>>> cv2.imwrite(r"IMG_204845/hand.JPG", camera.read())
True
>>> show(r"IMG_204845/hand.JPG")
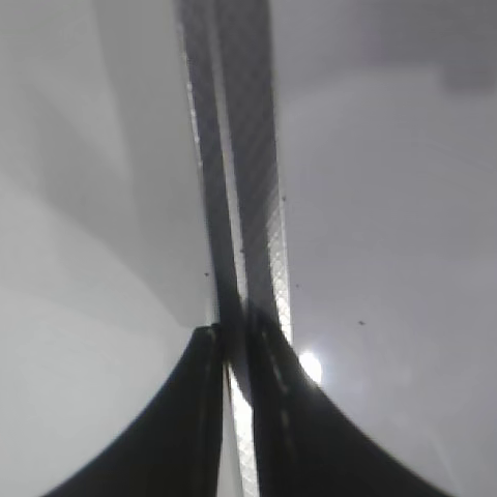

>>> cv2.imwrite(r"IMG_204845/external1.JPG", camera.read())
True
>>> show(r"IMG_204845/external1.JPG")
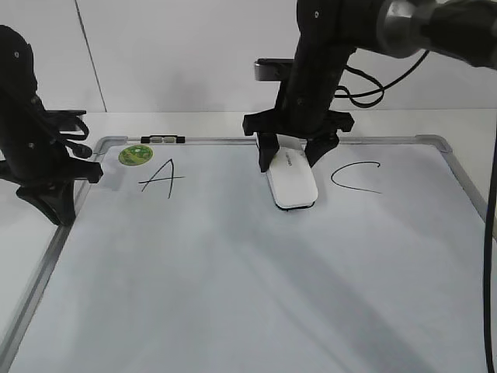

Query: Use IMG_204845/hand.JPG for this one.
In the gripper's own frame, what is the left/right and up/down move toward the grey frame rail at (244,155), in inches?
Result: 0.0 inches right, 2.0 inches up
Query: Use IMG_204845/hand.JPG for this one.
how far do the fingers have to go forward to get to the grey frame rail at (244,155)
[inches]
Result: 0.6 inches
